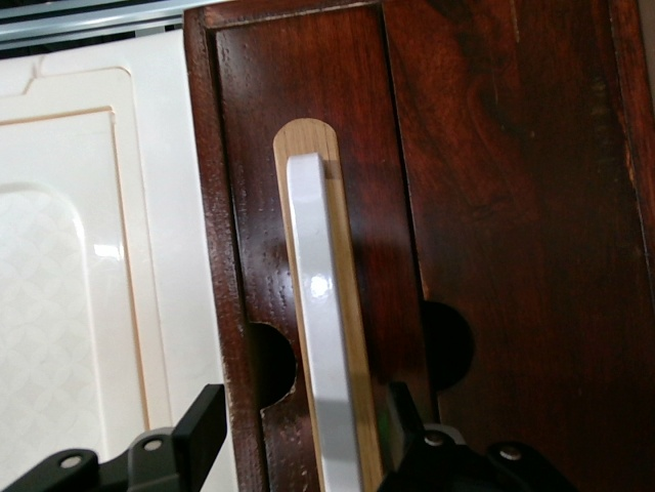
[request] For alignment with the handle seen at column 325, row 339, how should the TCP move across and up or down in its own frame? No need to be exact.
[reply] 1 cm right, then 2 cm up
